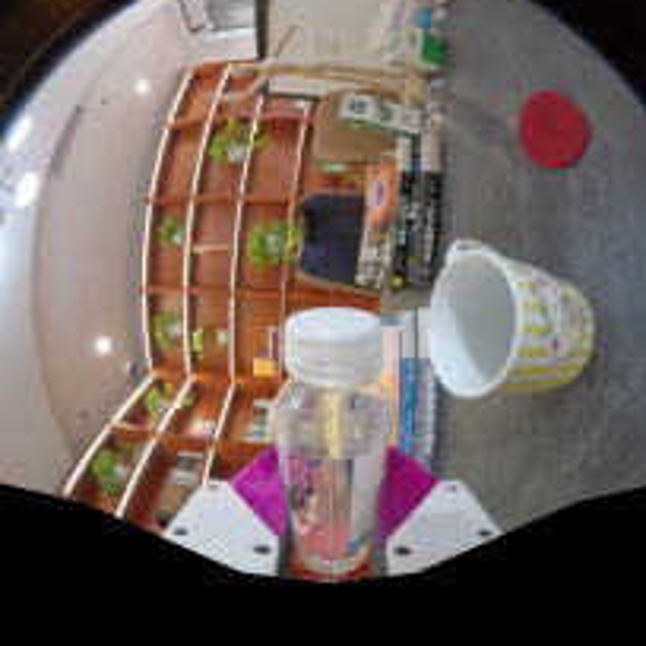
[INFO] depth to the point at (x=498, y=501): 16 cm
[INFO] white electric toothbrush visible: false
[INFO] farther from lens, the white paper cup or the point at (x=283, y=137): the point at (x=283, y=137)
